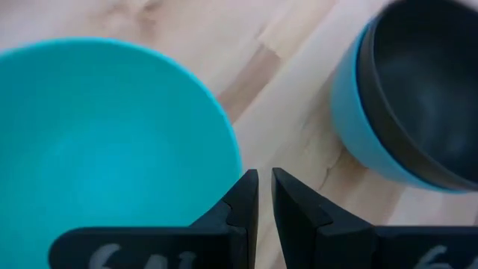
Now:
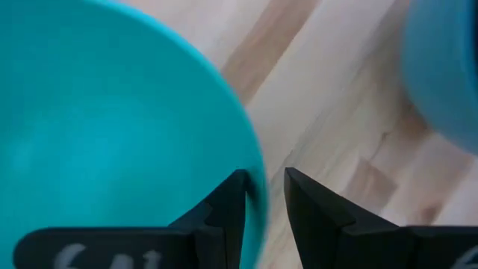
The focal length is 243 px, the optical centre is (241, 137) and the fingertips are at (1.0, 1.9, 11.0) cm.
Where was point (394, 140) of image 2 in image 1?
[337, 174]
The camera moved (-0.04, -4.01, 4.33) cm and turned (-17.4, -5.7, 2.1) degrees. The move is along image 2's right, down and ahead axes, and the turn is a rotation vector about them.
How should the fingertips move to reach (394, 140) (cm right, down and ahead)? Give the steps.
In image 1: (337, 174)
Lens distortion: small
Without the rotation = (337, 174) rotated by (17.4, 5.7, -2.1) degrees = (367, 95)
Shift in y = 95 - 140 = -45 px
Pixels from centre = 95 - 137 = -42 px
Depth = (focal length * move down - pixels from centre * move ahead) / shift = (243 * (-4.01) - (-42) * 4.33) / (-45) = (-974.43 - (-181.86)) / (-45) = -792.57 / (-45) = 17.6 cm
Right of the camera = (x - centre x) * depth / focal length = (394 - 241) * 17.6 / 243 = 11.1 cm
Down from the camera = (y - centre y) * depth / focal length = (140 - 137) * 17.6 / 243 = 0.2 cm
From the fingertips = (right, down, depth) - fingertips = (11.1, 0.2, 17.6) - (1.0, 1.9, 11.0) = (10.1, -1.7, 6.6) cm
Between the fingers? no
